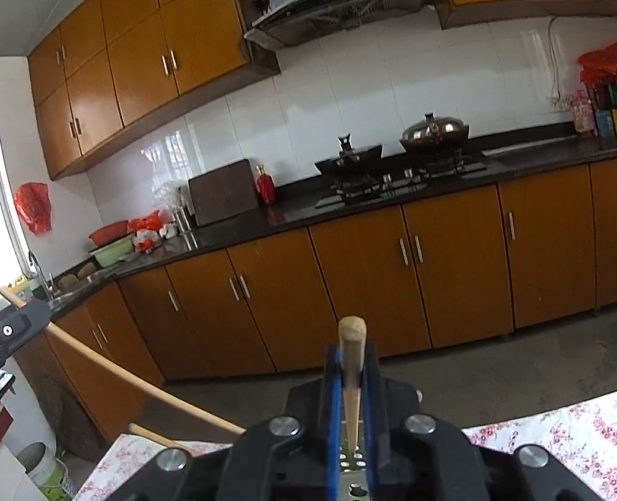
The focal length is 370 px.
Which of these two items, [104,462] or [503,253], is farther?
[503,253]

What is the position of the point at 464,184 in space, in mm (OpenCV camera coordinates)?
(560, -248, 1227)

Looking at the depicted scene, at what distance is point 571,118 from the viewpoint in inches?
57.45

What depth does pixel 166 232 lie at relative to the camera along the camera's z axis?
7.022 ft

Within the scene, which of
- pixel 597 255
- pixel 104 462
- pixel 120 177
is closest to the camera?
pixel 104 462

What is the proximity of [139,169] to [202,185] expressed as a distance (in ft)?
1.830

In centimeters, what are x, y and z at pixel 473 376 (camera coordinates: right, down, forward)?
(65.6, 50.8, 130.2)

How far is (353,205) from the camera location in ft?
4.479

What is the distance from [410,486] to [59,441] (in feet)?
7.615

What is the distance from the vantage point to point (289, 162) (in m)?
1.929

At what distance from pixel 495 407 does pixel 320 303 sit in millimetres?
819

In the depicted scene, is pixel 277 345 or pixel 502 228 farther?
pixel 277 345

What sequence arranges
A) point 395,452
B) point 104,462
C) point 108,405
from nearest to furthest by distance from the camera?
point 395,452, point 104,462, point 108,405

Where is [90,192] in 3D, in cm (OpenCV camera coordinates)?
(-161.6, -43.2, 232.3)

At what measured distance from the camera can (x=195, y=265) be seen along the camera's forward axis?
160.9 cm

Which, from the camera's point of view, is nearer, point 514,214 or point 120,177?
point 514,214

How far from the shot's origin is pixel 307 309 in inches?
61.03

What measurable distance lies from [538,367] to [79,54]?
2.848 m

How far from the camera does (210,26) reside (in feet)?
4.684

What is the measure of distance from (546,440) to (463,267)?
1.069 metres

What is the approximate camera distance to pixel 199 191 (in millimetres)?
2046

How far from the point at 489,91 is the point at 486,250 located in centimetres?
88.4

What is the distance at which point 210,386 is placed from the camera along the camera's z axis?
184.3cm
